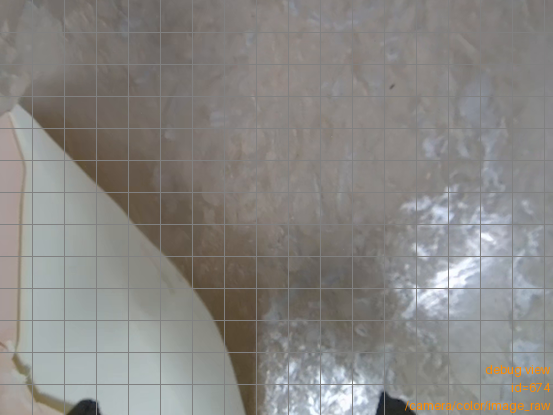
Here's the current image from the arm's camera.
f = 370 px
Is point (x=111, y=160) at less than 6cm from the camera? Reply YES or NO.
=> NO
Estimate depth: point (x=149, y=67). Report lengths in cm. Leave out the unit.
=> 12.0
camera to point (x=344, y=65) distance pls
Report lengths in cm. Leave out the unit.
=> 11.5
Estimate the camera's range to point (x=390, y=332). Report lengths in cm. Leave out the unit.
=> 12.3
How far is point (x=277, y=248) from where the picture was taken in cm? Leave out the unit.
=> 12.3
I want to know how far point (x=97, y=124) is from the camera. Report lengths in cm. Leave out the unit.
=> 12.4
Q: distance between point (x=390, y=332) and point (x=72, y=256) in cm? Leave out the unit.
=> 11.2
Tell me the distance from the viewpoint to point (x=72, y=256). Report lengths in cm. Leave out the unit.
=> 13.0
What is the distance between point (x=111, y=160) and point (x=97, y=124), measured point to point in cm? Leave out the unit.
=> 1.3
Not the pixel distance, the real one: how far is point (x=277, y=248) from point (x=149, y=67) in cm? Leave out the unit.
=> 7.0
